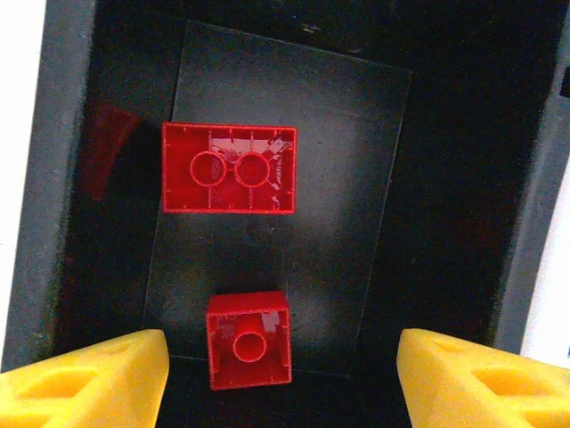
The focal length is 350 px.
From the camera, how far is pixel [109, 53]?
Estimated at 3.1 inches.
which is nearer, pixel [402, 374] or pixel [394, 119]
Looks like pixel [402, 374].
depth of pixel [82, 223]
That's 3.1 inches.
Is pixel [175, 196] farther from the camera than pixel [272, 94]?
No
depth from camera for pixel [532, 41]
3.5 inches, roughly.
